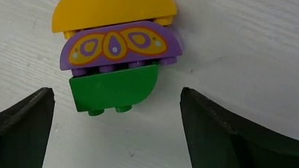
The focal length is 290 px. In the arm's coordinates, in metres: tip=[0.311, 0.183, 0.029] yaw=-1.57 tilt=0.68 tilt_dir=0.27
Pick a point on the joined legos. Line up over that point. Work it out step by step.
Joined legos: pixel (111, 44)
Where the gripper would land: (115, 94)
Gap right in the picture: about -0.001 m
Gap up in the picture: about 0.027 m
Picture right, in the arm's axes = (cos(yaw), sin(yaw)) = (cos(-1.57), sin(-1.57)) = (0.001, -1.000)
Picture up, in the arm's axes = (-sin(yaw), cos(yaw)) = (1.000, 0.001)
Move = gap right * picture right + gap up * picture up = -0.001 * (0.001, -1.000) + 0.027 * (1.000, 0.001) = (0.027, 0.001) m
Goal = tip + move = (0.311, 0.183) + (0.027, 0.001) = (0.338, 0.184) m
Length of the move = sqrt(0.027^2 + 0.001^2) = 0.027 m
Lined up before the move (within 0.02 m)? 0.027 >= 0.02, so no
